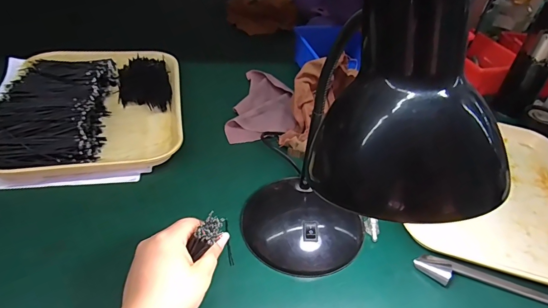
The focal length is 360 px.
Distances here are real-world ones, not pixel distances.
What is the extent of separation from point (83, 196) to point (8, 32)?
3.016ft

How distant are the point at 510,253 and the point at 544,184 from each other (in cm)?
16.9

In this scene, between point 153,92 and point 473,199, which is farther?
point 153,92

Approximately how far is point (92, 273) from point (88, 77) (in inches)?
11.13

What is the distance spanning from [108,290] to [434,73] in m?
0.34

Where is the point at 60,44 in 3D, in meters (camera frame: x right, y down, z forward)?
(-0.665, -0.341, 1.209)

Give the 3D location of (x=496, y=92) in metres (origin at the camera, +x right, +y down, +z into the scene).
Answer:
(0.417, -0.115, 0.648)

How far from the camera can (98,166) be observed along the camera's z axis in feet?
1.44

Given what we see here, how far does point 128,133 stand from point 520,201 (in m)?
0.54

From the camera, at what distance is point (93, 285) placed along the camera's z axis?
351mm

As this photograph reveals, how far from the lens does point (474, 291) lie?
346 mm

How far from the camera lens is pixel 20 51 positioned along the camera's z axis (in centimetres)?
109.3

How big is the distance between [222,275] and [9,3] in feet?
3.73

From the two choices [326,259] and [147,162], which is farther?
[147,162]

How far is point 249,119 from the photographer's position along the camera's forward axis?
54.8 centimetres

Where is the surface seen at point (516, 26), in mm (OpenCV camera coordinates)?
(605, -317, 864)

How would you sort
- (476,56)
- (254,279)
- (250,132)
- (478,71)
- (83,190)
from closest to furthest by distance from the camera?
(254,279) → (83,190) → (250,132) → (478,71) → (476,56)

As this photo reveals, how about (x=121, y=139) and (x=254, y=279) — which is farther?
(x=121, y=139)

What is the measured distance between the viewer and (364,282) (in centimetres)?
35.3

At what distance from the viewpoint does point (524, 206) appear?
44.5 cm

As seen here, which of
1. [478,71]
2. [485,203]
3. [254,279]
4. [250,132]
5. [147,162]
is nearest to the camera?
[485,203]

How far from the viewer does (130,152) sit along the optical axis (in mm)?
472

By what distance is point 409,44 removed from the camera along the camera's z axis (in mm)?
172
